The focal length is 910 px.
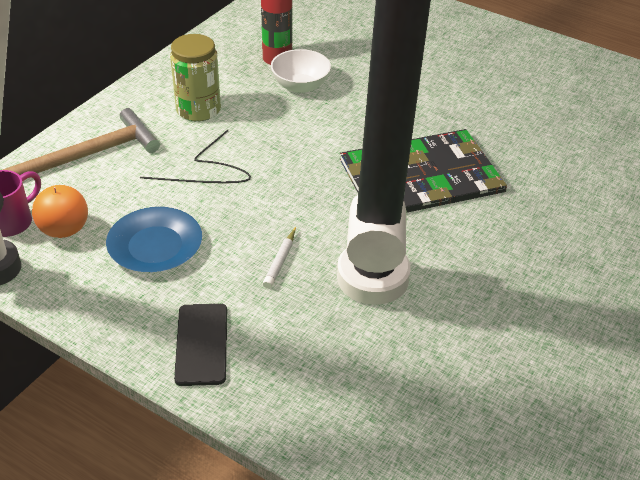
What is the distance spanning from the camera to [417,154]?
1576mm

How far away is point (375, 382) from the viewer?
1.237m

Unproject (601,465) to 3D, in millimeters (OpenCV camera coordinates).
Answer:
(355, 284, 1150)

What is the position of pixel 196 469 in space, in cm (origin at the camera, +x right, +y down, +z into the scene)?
(-28.5, 52.9, 210.5)

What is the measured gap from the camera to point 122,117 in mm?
1629

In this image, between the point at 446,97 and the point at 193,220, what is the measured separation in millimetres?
576

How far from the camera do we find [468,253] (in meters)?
1.422

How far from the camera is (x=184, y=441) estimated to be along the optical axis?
215.9cm

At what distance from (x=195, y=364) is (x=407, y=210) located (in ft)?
1.479

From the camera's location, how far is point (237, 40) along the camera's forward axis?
185.8 cm

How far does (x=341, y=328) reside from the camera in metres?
1.306

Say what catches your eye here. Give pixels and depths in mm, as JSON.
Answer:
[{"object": "bowl", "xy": [300, 70], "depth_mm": 1767}]

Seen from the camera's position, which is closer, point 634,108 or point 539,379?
point 539,379

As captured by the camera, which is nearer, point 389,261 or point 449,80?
point 389,261

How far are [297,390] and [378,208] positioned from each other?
0.268 meters

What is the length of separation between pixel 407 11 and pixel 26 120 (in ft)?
3.674

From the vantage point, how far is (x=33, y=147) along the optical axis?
1592 mm

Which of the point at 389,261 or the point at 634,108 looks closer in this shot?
the point at 389,261
